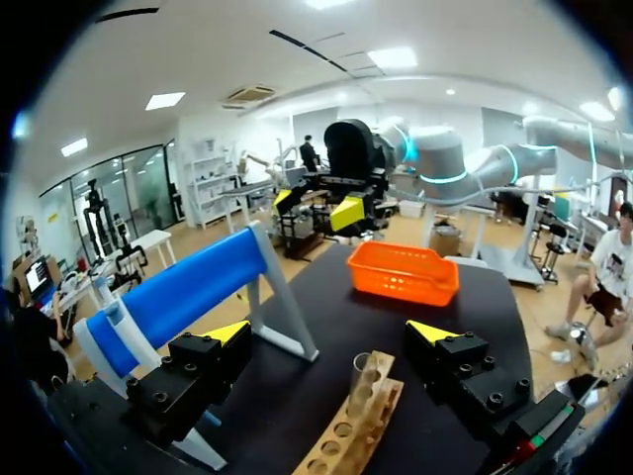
Find the distance between the spot at (316, 282) and the camera. Reply in plain English.
Approximately 61.6 cm.
Find the distance between the spot at (356, 258) and the camera. Reply in plain English.
Approximately 58.4 cm.
Find the distance between the spot at (428, 415) and the camera. Reply in plain English.
Approximately 23.0 cm.
Find the distance between the spot at (384, 396) and the camera. Reply in plain English.
Approximately 27.2 cm.
Find the distance between the spot at (482, 196) and the camera. Reply in plain English.
Approximately 33.9 cm.
Find the distance between the spot at (316, 310) and the camera. Reply in plain English.
Approximately 50.7 cm.
Give me the depth of the spot at (166, 253). Reply in plain English.
That's 283.0 cm.
distance the spot at (482, 196) and the spot at (356, 258)
Reply in plain English.
Best guess: 36.9 cm.
